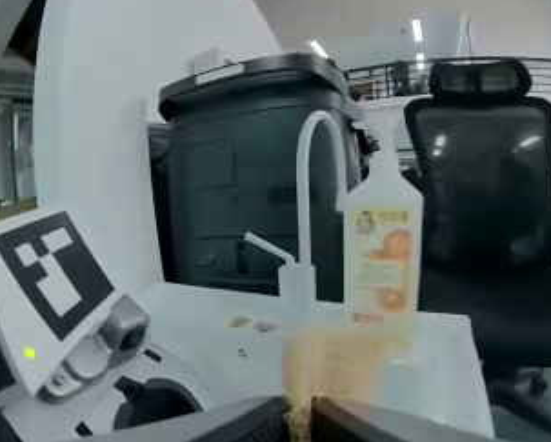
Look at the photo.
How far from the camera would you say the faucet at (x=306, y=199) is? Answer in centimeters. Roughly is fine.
39 centimeters
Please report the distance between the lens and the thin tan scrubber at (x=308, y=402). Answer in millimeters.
93 millimeters
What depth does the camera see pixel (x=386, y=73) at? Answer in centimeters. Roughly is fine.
570 centimeters
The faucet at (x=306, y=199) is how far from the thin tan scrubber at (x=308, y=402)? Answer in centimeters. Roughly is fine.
31 centimeters
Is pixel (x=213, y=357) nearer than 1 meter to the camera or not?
yes
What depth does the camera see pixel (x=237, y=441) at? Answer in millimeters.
65 millimeters
